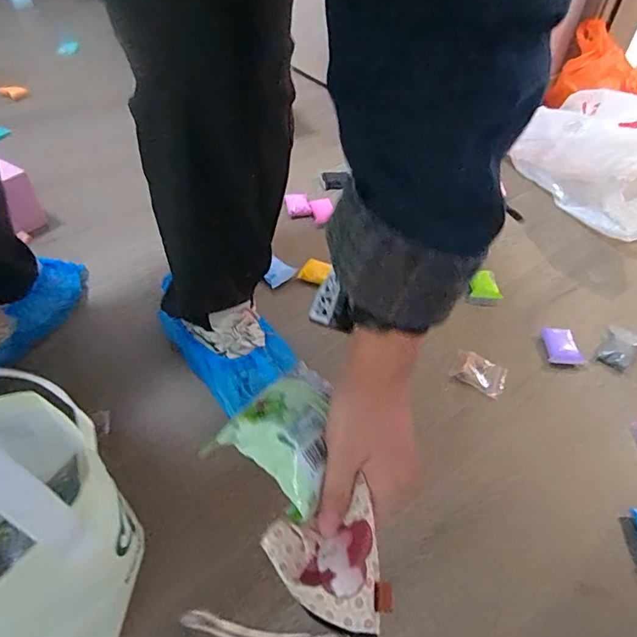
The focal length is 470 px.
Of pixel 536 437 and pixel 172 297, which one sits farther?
pixel 536 437

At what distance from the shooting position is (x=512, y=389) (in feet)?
2.151

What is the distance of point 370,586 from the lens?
262 millimetres

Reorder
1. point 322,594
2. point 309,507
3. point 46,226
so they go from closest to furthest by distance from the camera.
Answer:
point 322,594 < point 309,507 < point 46,226

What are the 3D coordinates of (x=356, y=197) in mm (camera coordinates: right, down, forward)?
(23, -72, 278)

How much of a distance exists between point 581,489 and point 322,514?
0.423 metres

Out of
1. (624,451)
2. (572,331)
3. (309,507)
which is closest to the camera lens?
(309,507)

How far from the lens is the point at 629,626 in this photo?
0.465 m

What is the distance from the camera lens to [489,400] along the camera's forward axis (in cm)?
64.1

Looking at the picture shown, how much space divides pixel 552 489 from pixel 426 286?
0.435m

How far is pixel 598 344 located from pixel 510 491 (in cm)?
28.2

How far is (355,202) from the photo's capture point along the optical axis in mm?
278

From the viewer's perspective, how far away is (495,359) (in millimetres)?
686

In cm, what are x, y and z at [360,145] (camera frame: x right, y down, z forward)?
(2.5, -10.3, 27.6)

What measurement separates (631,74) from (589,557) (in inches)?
44.16

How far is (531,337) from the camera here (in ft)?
2.327

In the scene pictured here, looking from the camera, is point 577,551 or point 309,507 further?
point 577,551

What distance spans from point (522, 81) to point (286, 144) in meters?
0.225

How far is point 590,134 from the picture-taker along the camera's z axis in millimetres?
827

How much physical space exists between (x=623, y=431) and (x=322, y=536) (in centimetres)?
51.2

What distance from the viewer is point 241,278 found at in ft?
1.708

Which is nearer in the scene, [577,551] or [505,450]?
[577,551]

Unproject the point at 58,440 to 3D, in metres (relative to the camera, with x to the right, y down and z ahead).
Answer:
(-0.232, 0.108, 0.425)
